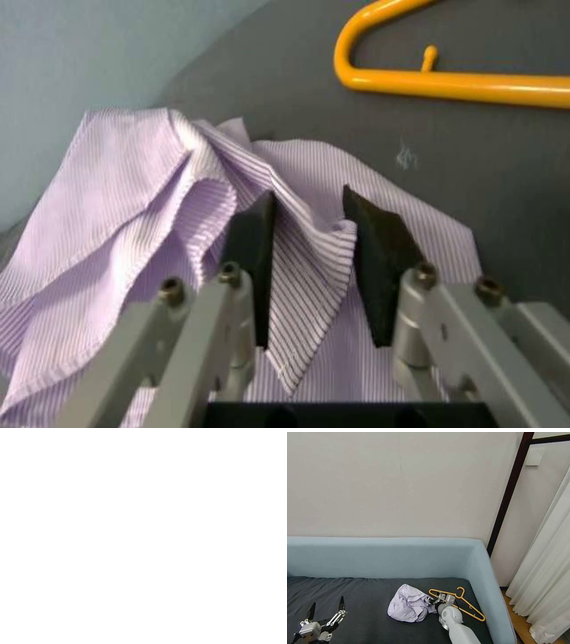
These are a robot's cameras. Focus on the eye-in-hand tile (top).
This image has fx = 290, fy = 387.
**Question:** Looking at this photo, what's the depth of point (x=114, y=194), in centimetres? Roughly is fine. Don't use digits.
**Answer:** eighteen centimetres

**Question:** How far into the scene is the shirt at (x=133, y=231), counting from the camera, in centimetres? Roughly is fine. Don't use digits.
**Answer:** sixteen centimetres

**Question:** Roughly how far is point (x=114, y=194) from the shirt at (x=133, y=231) in the actual scene, in centimetres? Roughly is fine. Don't use digits.
**Answer:** three centimetres

**Question:** Find out if point (x=74, y=217) is farther than 30 centimetres from the camera
Write 1 for yes and 0 for no.
**Answer:** 0

**Question:** Give me the range from the camera to point (x=341, y=377). (in centimetres) Roughly is fine. Don't use digits.
**Answer:** thirteen centimetres

